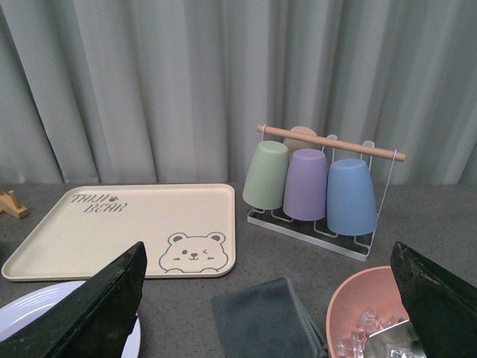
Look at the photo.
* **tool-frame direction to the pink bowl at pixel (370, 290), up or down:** down
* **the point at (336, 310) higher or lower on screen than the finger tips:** lower
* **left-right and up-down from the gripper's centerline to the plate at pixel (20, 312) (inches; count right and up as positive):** (-11.8, -10.9)
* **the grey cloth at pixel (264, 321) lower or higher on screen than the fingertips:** lower
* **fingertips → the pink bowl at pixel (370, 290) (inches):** 12.7
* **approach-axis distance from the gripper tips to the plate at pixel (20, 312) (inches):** 6.9
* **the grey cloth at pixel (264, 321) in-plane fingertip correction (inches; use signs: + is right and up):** (1.0, -11.4)
